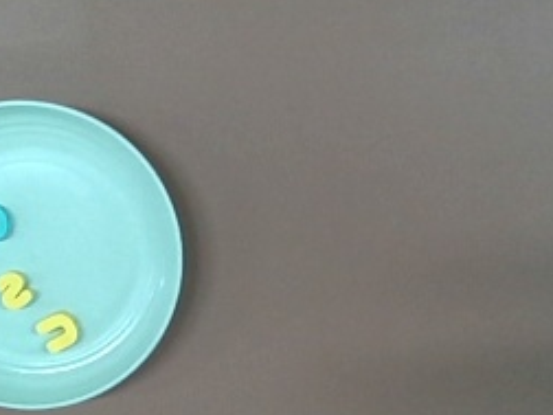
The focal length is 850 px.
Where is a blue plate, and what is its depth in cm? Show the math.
Position in the image: (93, 238)
Endpoints: (25, 102), (25, 407)
Apparent size = 407 − 102 = 305 px
Actual size ≈ 19.8 cm
Distance = focal length × actual size ÷ apparent size = 850 × 19.8 ÷ 305 = 55.2 cm
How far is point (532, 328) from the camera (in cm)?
57.0
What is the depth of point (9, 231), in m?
0.55
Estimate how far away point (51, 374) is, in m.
0.56
